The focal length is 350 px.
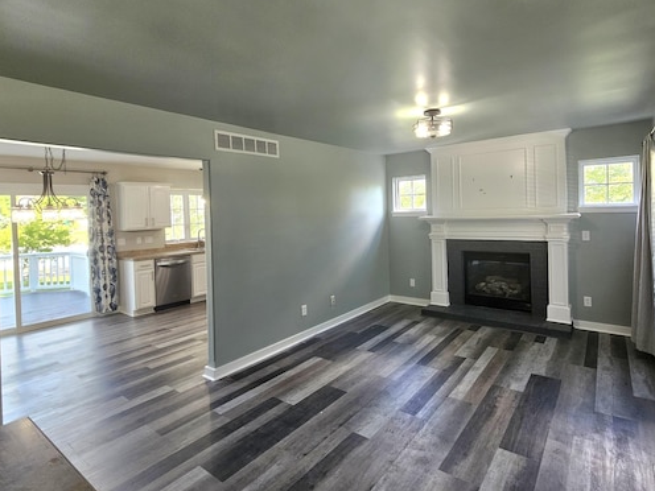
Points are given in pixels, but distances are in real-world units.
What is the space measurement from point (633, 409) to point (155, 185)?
7.03 metres

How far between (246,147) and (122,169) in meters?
3.73

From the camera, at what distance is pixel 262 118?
3359mm

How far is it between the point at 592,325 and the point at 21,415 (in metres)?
5.79

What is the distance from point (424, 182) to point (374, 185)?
0.82 meters

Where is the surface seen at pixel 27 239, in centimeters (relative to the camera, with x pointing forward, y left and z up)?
(598, 464, 14)

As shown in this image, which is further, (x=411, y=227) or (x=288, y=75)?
(x=411, y=227)

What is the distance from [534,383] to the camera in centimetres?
308

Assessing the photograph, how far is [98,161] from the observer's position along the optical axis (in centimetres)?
598

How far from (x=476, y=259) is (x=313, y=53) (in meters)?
4.11

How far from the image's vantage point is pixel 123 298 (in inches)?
248

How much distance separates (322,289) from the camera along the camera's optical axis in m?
4.76

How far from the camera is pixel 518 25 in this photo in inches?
63.3

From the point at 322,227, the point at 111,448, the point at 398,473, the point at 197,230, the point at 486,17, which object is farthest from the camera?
the point at 197,230

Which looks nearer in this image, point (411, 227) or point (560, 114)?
point (560, 114)

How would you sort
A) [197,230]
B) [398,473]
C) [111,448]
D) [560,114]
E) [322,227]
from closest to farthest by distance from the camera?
[398,473], [111,448], [560,114], [322,227], [197,230]

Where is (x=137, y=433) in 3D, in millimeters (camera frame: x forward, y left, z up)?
(2816, 1349, -1344)

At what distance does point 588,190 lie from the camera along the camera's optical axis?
13.3ft

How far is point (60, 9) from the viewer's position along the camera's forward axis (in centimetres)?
156

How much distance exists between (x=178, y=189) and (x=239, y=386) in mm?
4783

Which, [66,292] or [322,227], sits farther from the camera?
[66,292]

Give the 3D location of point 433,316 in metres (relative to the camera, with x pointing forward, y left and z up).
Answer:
(5.07, -1.56, -1.00)

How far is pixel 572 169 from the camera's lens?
160 inches
